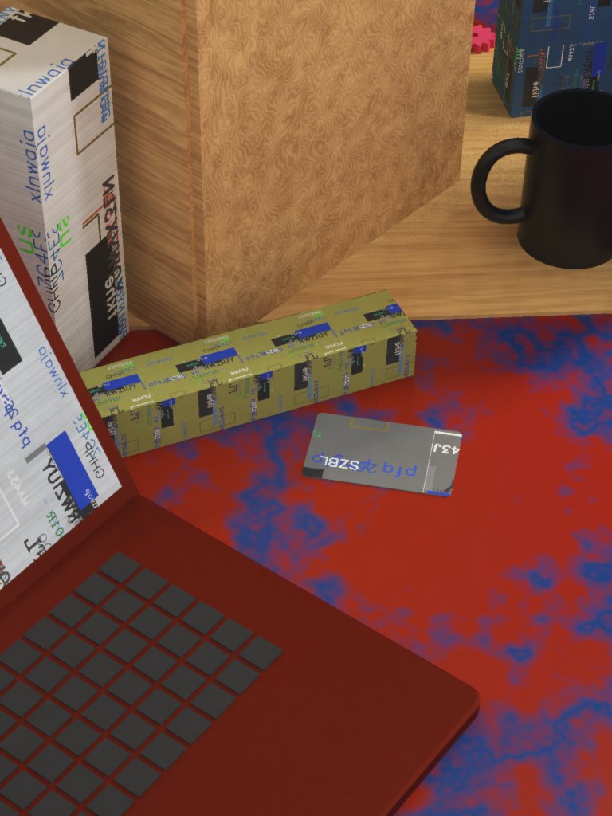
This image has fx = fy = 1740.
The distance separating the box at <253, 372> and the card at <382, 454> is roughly 8.9 centimeters.
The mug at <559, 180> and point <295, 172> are 17.1 centimeters apart.
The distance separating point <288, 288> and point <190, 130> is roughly 16.8 centimeters.
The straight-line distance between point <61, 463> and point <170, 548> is 7.4 centimeters.
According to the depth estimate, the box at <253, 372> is 100.1 centimeters from the camera.
